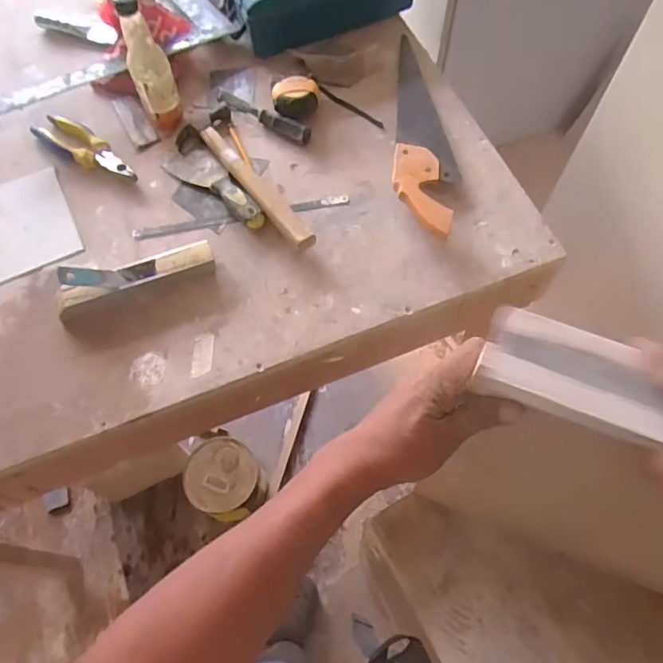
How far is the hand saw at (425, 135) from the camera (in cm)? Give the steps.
Edges: (403, 35), (446, 236)
True span parallel to the image plane ≈ 31.1 cm
Span in pixels = √((446 - 403)² + (236 - 35)²) = 206 px
Focal length ≈ 550 px
Depth = focal length × true span / span in pixels = 550 × 31.1 / 206 = 83.0 cm
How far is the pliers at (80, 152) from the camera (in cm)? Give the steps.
Edges: (49, 122), (137, 178)
True span parallel to the image plane ≈ 15.6 cm
Span in pixels = √((137 - 49)² + (178 - 122)²) = 104 px
Depth = focal length × true span / span in pixels = 550 × 15.6 / 104 = 82.5 cm
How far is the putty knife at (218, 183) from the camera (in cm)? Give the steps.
Edges: (167, 158), (264, 224)
True span parallel to the image plane ≈ 16.9 cm
Span in pixels = √((264 - 167)² + (224 - 158)²) = 117 px
Depth = focal length × true span / span in pixels = 550 × 16.9 / 117 = 79.4 cm
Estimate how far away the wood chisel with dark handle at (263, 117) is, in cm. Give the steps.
Edges: (217, 95), (309, 138)
True span parallel to the image plane ≈ 15.9 cm
Span in pixels = √((309 - 217)² + (138 - 95)²) = 102 px
Depth = focal length × true span / span in pixels = 550 × 15.9 / 102 = 85.7 cm
